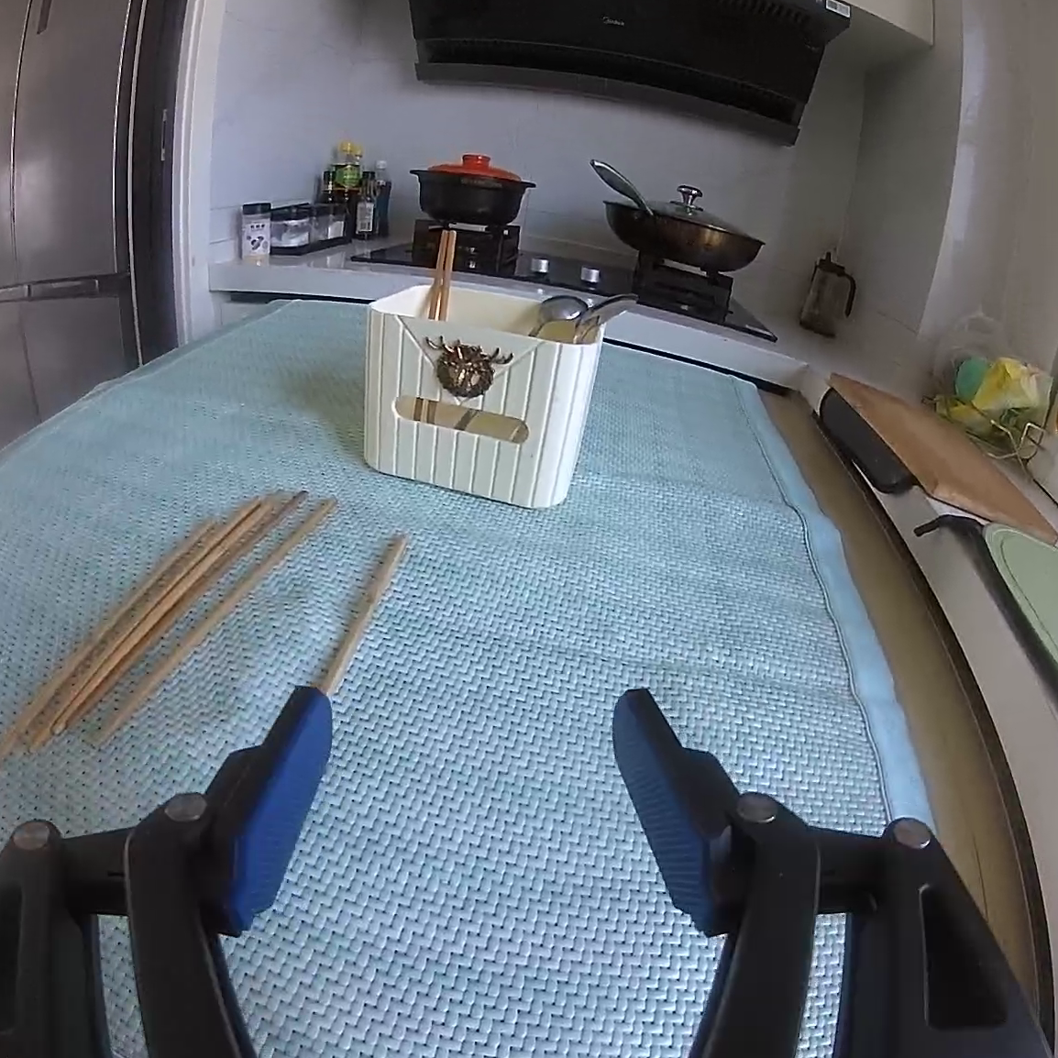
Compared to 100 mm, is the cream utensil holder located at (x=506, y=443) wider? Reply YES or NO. YES
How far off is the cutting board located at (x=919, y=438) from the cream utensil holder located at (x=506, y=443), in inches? 18.5 in
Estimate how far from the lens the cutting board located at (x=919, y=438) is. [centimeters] 45.9 cm
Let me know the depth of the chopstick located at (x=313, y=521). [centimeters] 36.4 cm
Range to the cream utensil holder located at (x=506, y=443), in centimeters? 38.2 cm
